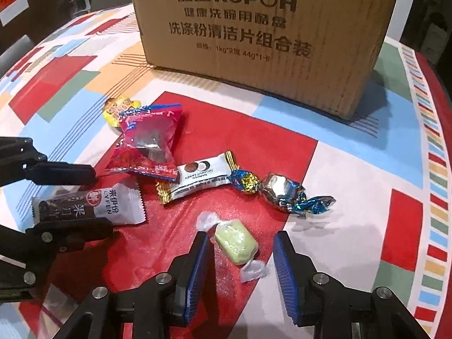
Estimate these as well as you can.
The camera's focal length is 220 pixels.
Relative to the cardboard box near (290, 15), how far left/right, up/down and forward/back is the pale green candy near (235, 240), using the camera's directions?
A: 3.7 cm to the left, 14.7 cm down and 0.1 cm forward
B: 3.7 cm to the right, 14.7 cm up and 0.1 cm forward
C: 3.7 cm to the right, 14.7 cm down and 0.1 cm forward
D: 3.7 cm to the left, 14.7 cm up and 0.1 cm forward
-> A
The gripper's maximum opening is 4 cm. Is the pale green candy near (235, 240) narrow enough to go between the fingers?
A: No
B: Yes
-> B
